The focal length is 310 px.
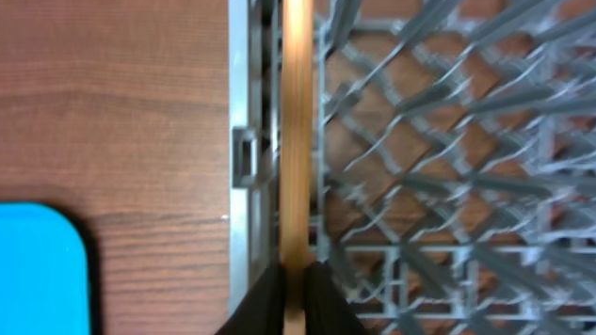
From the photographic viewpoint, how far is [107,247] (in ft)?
0.827

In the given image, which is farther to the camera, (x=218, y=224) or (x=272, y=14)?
(x=218, y=224)

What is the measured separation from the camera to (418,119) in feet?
0.784

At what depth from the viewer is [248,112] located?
0.148m

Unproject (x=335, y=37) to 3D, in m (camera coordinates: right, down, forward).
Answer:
(0.029, -0.100, 0.234)

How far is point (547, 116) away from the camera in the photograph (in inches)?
9.12

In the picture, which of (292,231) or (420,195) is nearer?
(292,231)

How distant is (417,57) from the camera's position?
0.237 m

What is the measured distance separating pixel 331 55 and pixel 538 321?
256 mm

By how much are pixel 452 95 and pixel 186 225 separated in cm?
23.5

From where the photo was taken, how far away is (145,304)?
0.253 meters

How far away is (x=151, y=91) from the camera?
246 millimetres

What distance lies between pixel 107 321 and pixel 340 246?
0.206 m

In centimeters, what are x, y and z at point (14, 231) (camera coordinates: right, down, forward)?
(-23.6, 5.3, 25.0)

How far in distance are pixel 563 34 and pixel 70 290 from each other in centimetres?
43.8

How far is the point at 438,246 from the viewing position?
236 millimetres
